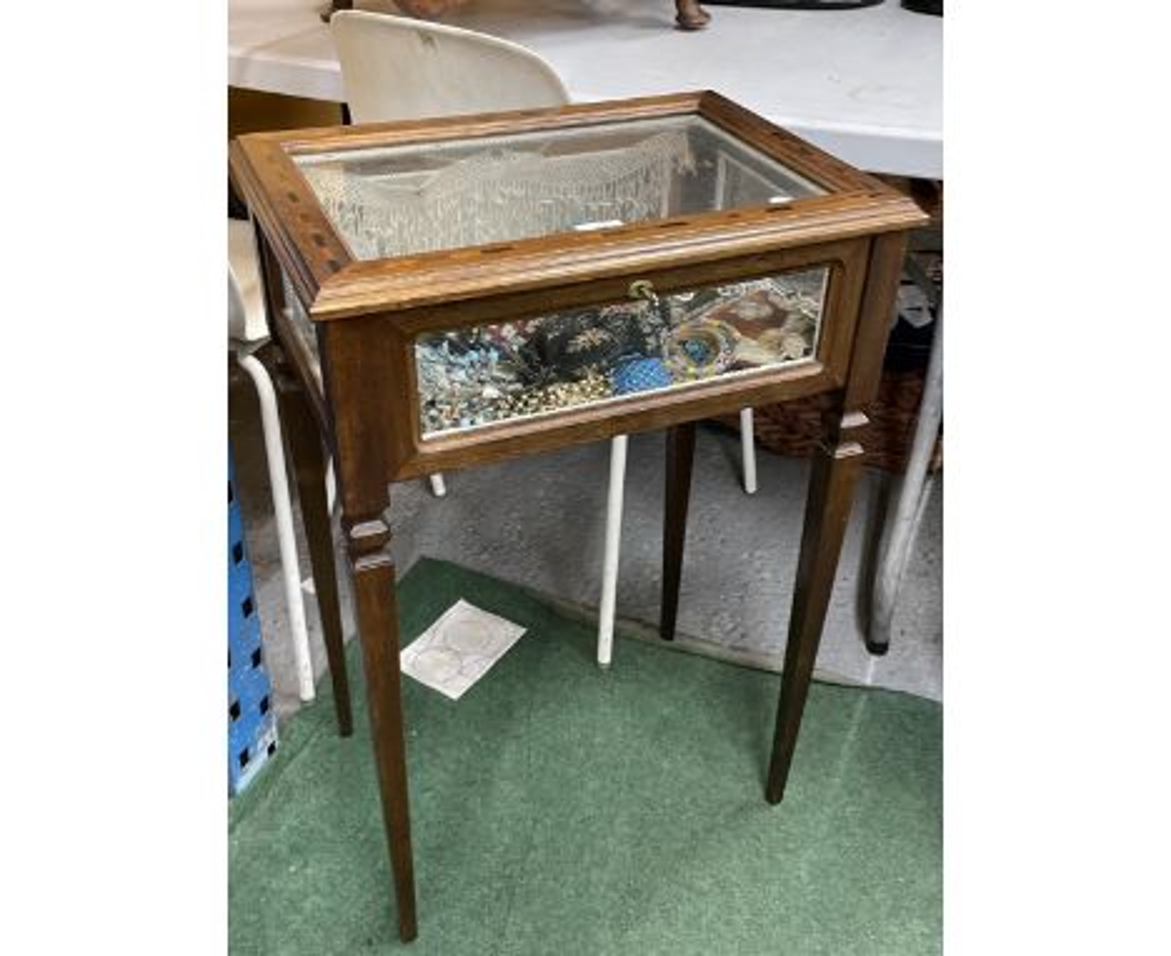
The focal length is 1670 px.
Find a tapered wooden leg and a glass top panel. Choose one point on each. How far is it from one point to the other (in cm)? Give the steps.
Tapered wooden leg: pixel (386, 699), depth ≈ 154.9 cm
Glass top panel: pixel (539, 186), depth ≈ 156.5 cm
Gap across the image ≈ 49.7 cm
Depth gap = 156.5 − 154.9 = 1.6 cm
Total distance = √(gap across the image² + depth gap²) = √(49.7² + 1.6²) = 49.7 cm
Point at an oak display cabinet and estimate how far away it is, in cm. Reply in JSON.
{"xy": [561, 326], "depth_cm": 145.4}
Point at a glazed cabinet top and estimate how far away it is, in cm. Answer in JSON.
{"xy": [541, 198], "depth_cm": 155.4}
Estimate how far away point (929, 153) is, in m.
1.815
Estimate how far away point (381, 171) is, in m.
1.547
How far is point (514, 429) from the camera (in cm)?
144.2
